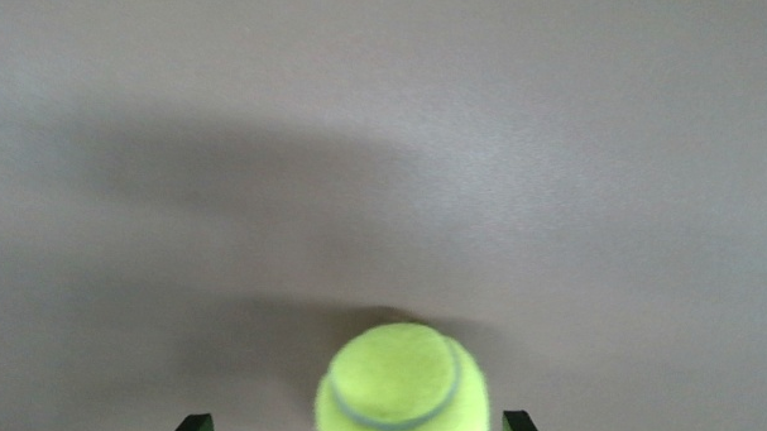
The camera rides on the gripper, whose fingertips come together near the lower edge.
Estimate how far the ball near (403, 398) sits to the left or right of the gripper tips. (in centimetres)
1.5 centimetres to the right

